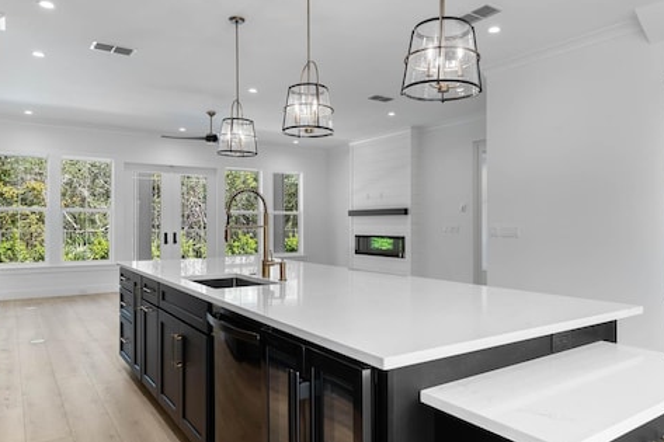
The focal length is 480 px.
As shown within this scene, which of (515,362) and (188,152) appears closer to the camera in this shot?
(515,362)

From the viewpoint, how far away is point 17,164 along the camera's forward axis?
747 centimetres

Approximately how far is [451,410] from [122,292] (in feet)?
10.7

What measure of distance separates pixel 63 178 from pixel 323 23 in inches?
230

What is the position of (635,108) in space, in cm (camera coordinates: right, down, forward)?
(245, -91, 396)

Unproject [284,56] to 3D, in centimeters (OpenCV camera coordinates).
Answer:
(-47, -162, 476)

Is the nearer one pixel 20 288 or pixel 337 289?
pixel 337 289

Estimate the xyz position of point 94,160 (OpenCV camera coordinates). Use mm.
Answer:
(-4016, -1021, 8101)

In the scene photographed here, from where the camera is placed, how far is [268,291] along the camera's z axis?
2321mm

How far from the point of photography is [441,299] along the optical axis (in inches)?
84.8

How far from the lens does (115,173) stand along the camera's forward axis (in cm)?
821

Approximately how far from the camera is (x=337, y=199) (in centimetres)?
1048

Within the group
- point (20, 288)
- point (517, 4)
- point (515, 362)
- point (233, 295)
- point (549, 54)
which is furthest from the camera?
point (20, 288)

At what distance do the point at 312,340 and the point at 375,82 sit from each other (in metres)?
4.70

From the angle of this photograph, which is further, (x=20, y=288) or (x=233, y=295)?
(x=20, y=288)

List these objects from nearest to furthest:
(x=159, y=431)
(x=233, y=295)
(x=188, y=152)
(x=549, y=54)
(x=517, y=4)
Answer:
(x=233, y=295) < (x=159, y=431) < (x=517, y=4) < (x=549, y=54) < (x=188, y=152)

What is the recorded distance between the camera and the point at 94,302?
714cm

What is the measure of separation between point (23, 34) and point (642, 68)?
5159 millimetres

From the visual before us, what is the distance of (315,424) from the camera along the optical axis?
58.4 inches

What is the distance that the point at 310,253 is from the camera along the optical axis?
10521 millimetres

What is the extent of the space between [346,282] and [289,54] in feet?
9.26

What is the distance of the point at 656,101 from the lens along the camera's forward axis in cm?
383

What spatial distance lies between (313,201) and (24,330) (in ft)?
20.4
